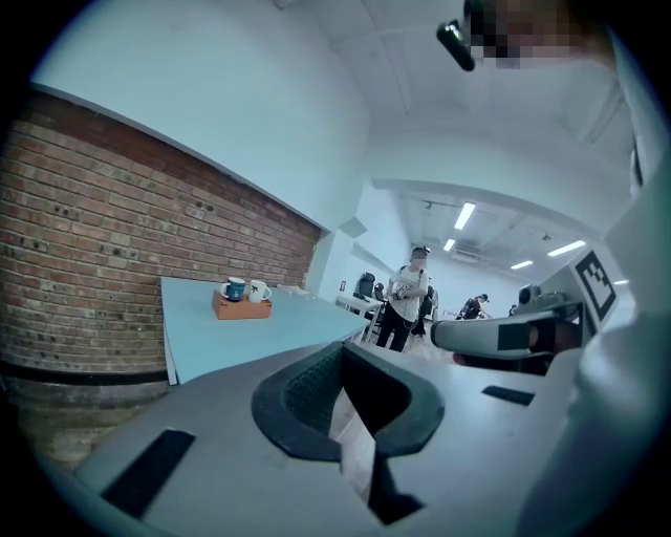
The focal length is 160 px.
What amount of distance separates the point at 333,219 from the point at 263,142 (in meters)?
0.927

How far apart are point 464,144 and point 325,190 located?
4.804ft

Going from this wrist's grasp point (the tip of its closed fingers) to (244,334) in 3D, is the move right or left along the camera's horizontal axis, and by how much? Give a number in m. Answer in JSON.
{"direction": "left", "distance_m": 0.354}

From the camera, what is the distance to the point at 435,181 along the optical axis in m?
1.198

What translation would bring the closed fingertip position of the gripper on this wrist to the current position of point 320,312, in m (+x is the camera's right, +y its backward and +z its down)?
(-0.135, -0.959, 0.253)

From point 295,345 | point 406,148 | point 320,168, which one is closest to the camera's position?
point 295,345

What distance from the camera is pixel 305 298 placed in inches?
50.68

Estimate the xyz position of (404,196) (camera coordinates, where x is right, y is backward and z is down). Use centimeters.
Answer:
(141.6, -312.8, -154.5)

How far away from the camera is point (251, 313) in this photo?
62.9cm

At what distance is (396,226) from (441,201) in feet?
3.686

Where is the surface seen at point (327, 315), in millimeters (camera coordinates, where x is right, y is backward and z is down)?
(-75, -1049, 322)

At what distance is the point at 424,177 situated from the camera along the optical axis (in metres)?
1.253

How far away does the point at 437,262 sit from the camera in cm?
516.6

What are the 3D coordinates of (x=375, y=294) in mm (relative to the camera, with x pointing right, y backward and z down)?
(779, -3255, 555)

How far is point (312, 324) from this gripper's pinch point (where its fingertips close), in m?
0.771

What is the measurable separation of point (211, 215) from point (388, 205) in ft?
9.054

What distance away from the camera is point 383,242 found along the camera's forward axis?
2.958m

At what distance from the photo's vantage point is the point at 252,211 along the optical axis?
0.975m

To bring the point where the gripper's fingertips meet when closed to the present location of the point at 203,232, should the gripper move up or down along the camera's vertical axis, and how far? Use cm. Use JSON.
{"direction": "up", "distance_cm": 26.0}

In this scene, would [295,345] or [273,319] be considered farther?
[273,319]

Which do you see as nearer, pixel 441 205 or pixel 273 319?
pixel 273 319

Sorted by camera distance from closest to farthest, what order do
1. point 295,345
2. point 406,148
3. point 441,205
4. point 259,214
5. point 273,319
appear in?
point 295,345
point 273,319
point 259,214
point 406,148
point 441,205

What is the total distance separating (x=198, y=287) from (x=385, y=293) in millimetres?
3590

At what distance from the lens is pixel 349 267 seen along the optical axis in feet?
7.977

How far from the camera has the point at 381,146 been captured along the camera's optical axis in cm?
153.0

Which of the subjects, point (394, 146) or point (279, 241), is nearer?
point (279, 241)

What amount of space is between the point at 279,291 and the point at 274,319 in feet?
1.824
